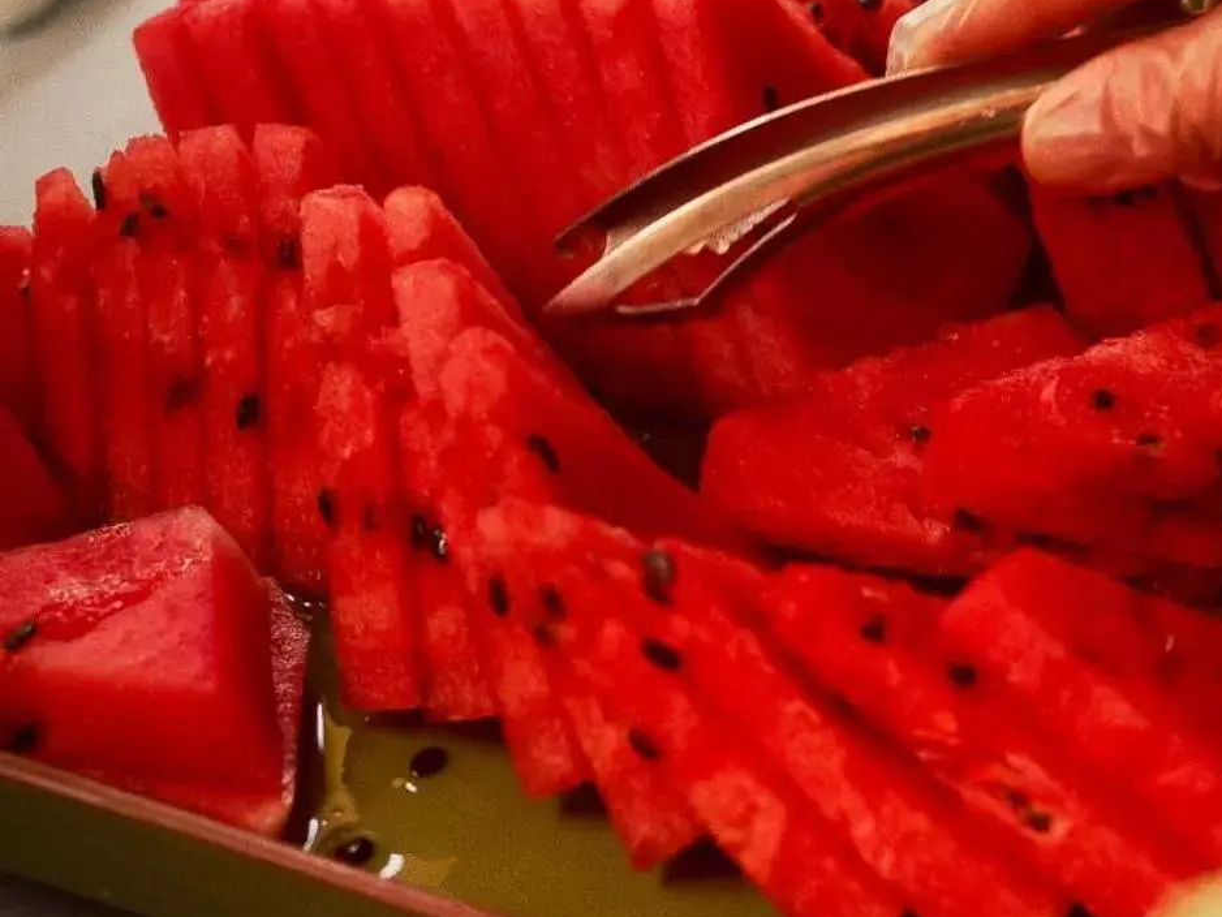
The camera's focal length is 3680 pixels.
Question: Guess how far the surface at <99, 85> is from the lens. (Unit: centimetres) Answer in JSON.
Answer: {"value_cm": 96.9}

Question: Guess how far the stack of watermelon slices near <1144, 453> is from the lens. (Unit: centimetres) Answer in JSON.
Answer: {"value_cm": 75.9}

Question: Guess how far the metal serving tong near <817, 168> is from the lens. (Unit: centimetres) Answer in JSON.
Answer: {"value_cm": 77.4}

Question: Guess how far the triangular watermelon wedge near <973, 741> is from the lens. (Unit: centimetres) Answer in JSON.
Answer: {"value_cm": 70.5}

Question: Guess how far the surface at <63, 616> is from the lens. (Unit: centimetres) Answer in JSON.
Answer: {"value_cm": 74.7}

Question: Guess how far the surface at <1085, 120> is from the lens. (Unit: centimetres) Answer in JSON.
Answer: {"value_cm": 77.5}

